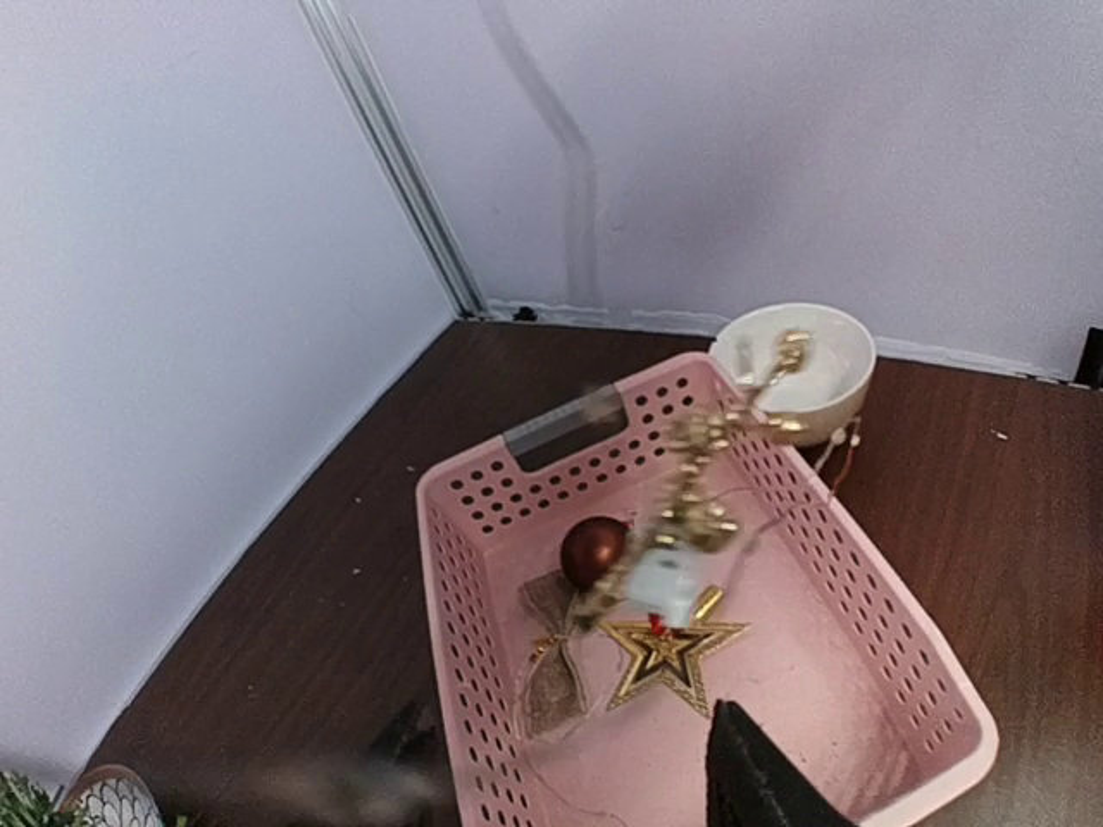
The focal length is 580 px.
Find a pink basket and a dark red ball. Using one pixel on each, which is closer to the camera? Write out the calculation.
Pink basket: at (845, 671), depth ≈ 26.8 cm
Dark red ball: at (595, 541), depth ≈ 33.6 cm
Compare the depths: 26.8 < 33.6
Closer: pink basket
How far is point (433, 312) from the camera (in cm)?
71.9
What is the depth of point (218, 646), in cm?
43.8
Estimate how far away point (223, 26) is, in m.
0.418
